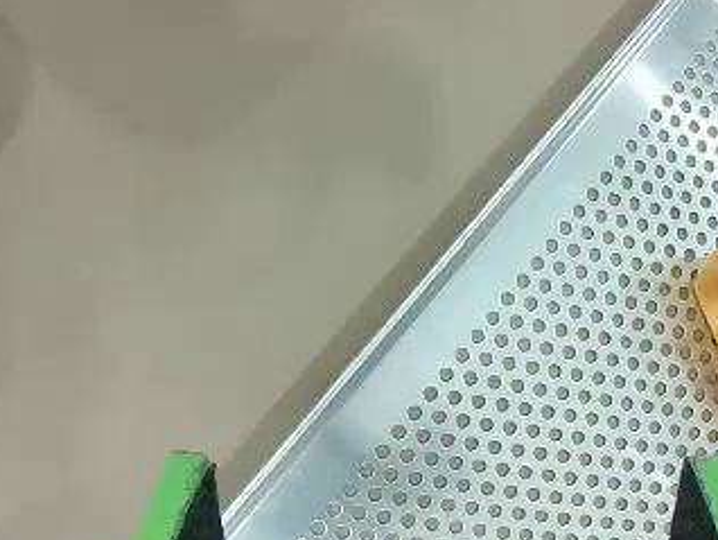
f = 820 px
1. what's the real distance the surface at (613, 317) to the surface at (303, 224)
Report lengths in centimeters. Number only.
11.0
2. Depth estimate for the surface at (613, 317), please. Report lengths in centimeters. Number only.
27.2
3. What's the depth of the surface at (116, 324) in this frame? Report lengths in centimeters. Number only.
25.7
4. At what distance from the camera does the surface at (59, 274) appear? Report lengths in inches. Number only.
10.1
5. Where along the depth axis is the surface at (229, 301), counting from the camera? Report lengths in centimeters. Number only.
26.2
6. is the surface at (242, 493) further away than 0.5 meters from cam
no
